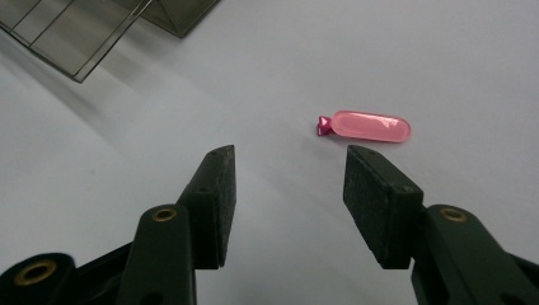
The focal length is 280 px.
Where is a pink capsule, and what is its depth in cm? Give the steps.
Position in the image: (361, 125)
Opposite edges: (320, 121), (409, 130)
Size in pixels = sqrt((409 - 320)^2 + (130 - 121)^2) = 89 px
Physical size: about 5.0 cm
Distance from the camera = focal length * physical size / size in pixels = 280 * 5.0 / 89 = 15.7 cm
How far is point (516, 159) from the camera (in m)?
0.146
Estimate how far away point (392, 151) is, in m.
0.155
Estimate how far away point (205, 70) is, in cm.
19.2
